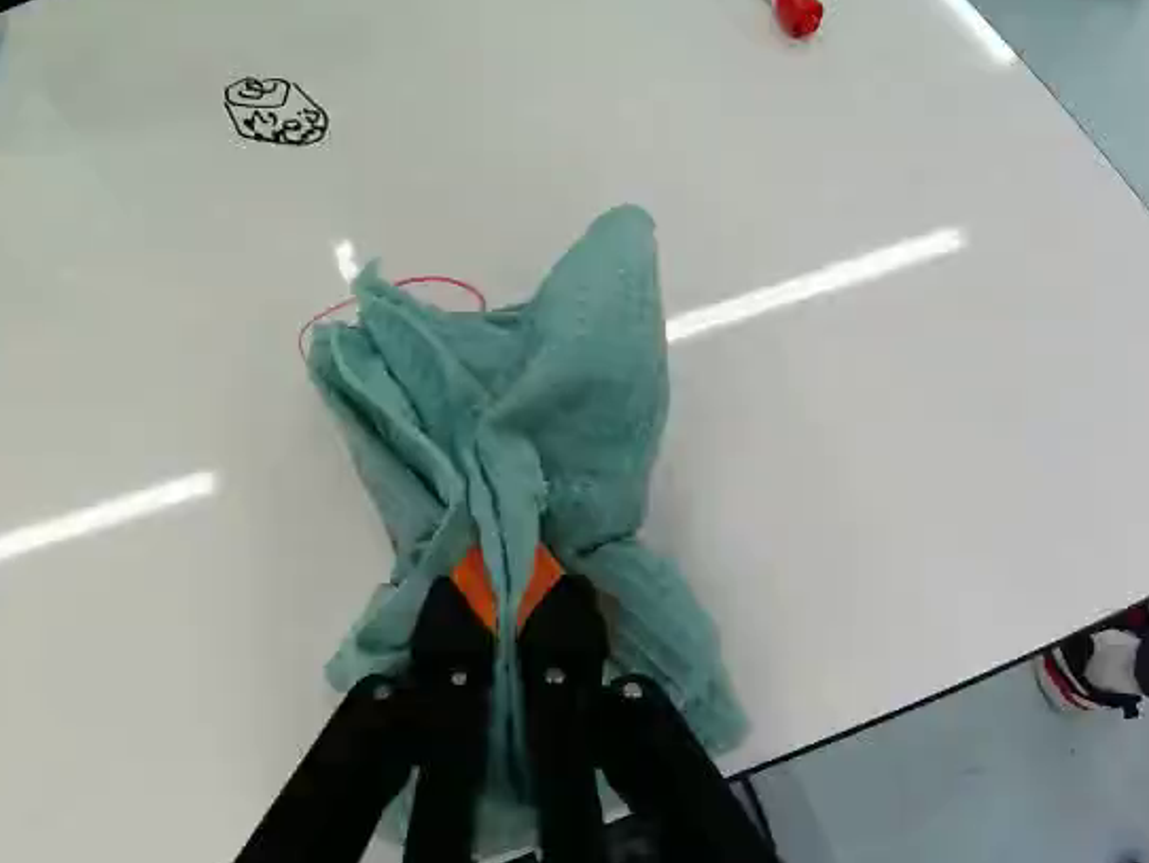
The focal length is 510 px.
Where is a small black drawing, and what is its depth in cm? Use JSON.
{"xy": [276, 109], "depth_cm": 29.8}
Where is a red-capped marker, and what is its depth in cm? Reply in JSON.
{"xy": [796, 3], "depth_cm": 27.4}
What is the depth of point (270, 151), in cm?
29.0
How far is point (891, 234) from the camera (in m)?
0.25
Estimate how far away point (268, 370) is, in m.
0.25
